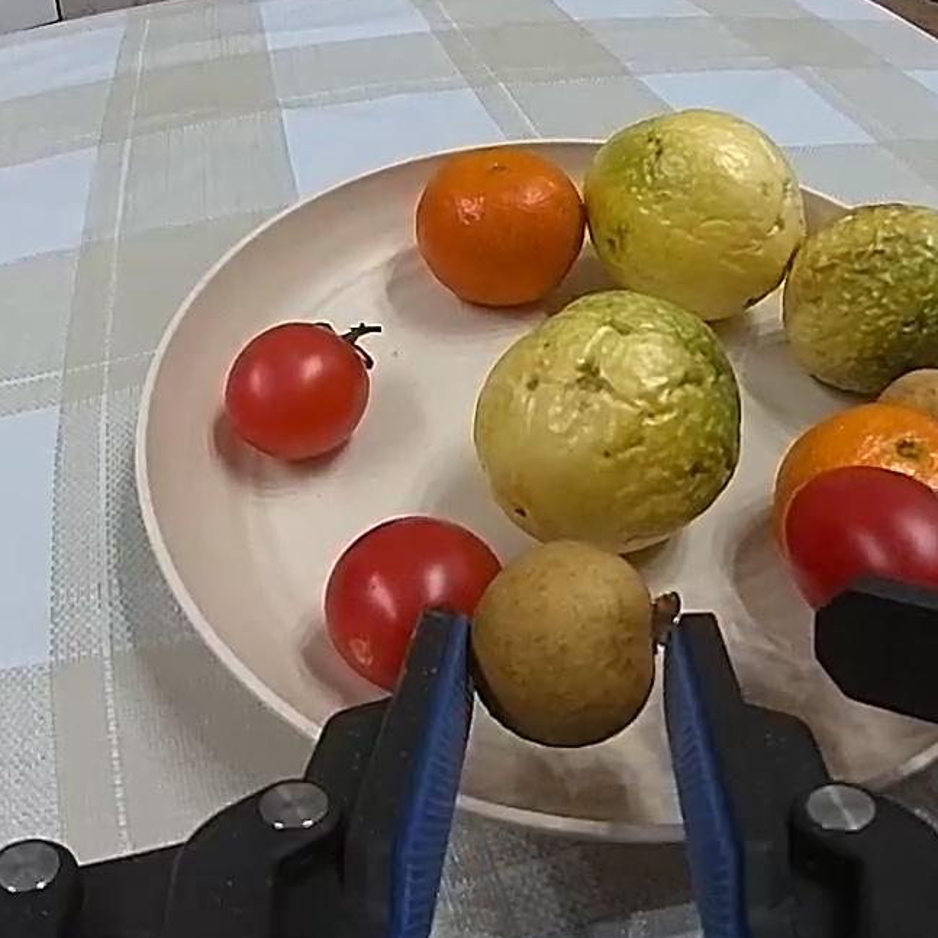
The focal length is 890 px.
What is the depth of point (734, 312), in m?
0.26
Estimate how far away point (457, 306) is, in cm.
27.0
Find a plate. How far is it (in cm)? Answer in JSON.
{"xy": [186, 422], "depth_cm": 20.4}
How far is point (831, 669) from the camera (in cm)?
12.8
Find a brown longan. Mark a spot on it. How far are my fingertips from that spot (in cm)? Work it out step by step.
Where the fingertips would meet: pixel (565, 638), depth ≈ 13.1 cm
Brown longan: pixel (563, 645), depth ≈ 12.6 cm
Forward = object depth - fingertip depth = 12.6 - 13.1 = -0.5 cm
Right of the fingertips ≈ 0.0 cm
Down from the fingertips ≈ 0.0 cm
Distance = sqrt(forward^2 + right^2 + down^2) = sqrt((-0.5)^2 + 0.0^2 + 0.0^2) = 0.5 cm
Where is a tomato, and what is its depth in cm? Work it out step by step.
Location: (396, 589)
Edge pixels: (335, 651), (463, 527)
Span in the image = sqrt((463 - 335)^2 + (651 - 527)^2) = 178 px
Physical span ≈ 3.5 cm
Depth = focal length * physical span / span in the image = 890 * 3.5 / 178 = 17.5 cm
